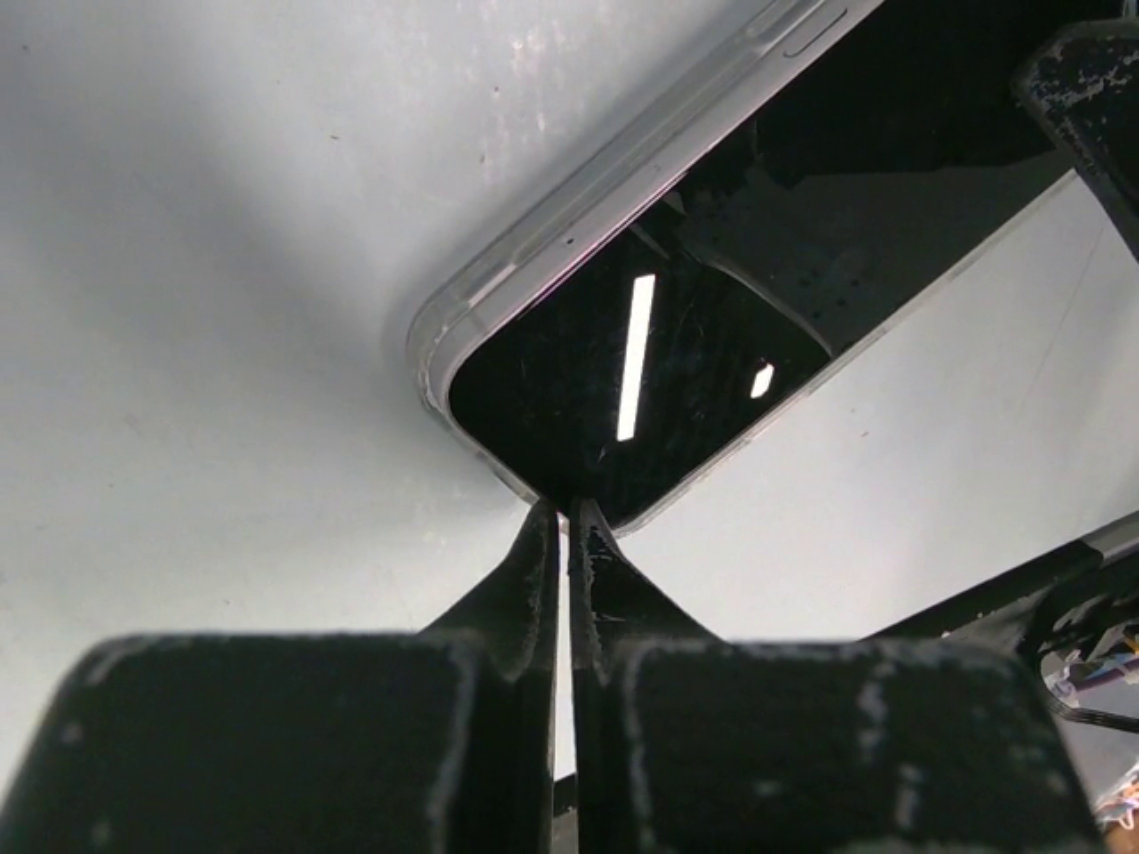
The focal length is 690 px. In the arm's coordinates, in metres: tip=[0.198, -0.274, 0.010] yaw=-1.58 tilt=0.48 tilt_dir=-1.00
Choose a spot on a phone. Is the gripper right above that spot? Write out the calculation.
Phone: pixel (604, 392)
Going straight down, the gripper lands at: (553, 493)
Gap right in the image ≈ 0.008 m
Gap up in the image ≈ 0.029 m
Image right, in the arm's axes = (cos(yaw), sin(yaw)) = (cos(-1.58), sin(-1.58)) = (-0.009, -1.000)
Image up, in the arm's axes = (-sin(yaw), cos(yaw)) = (1.000, -0.009)
Move = gap right × image right + gap up × image up = 0.008 × (-0.009, -1.000) + 0.029 × (1.000, -0.009) = (0.029, -0.008) m
Goal = tip + move = (0.198, -0.274) + (0.029, -0.008) = (0.227, -0.282) m
Length of the move = √(0.029² + (-0.008)²) = 0.030 m
Lined up (within 0.02 m)? 0.030 ≥ 0.02, so no
